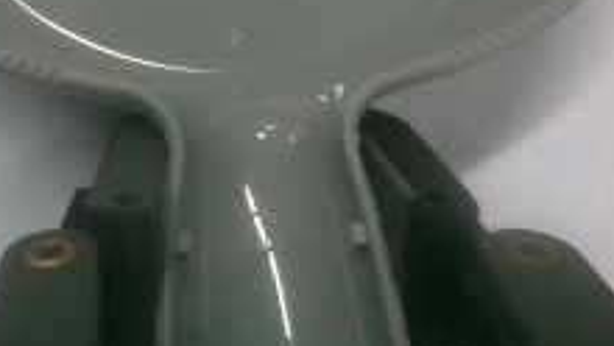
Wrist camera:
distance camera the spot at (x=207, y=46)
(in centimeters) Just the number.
12.3
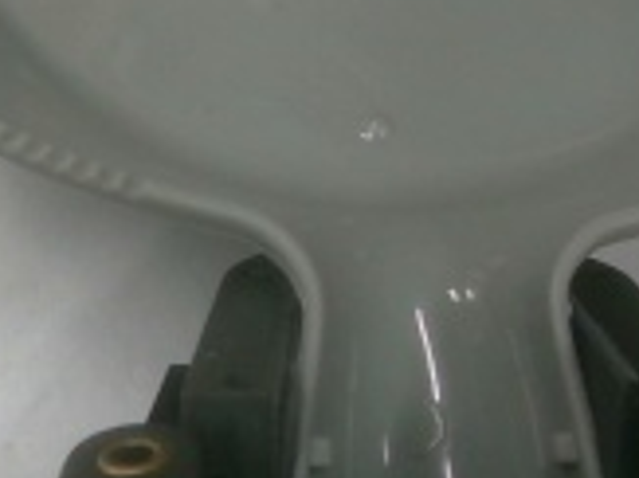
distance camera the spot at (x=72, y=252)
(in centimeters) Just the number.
12.4
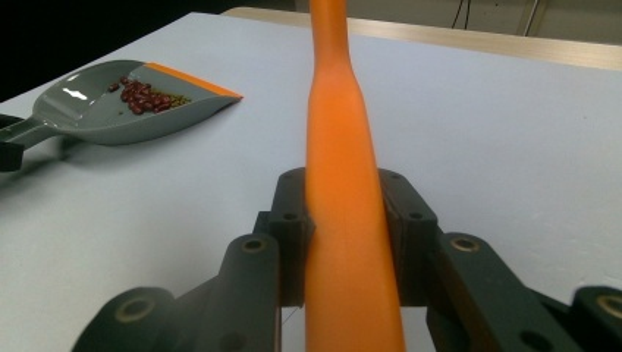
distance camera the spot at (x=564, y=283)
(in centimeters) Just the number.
15.8
